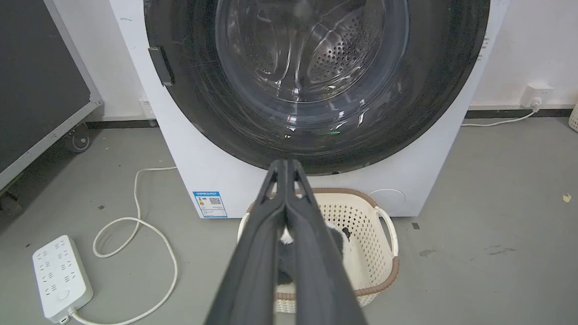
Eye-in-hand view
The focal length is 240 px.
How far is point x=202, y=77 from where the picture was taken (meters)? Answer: 0.399 meters.
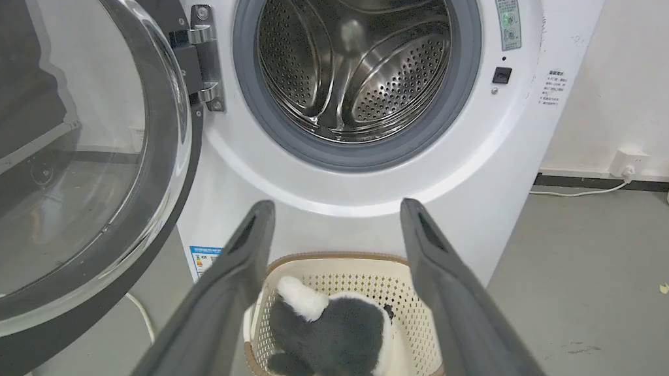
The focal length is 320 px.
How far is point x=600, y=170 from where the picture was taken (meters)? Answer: 1.066 meters.
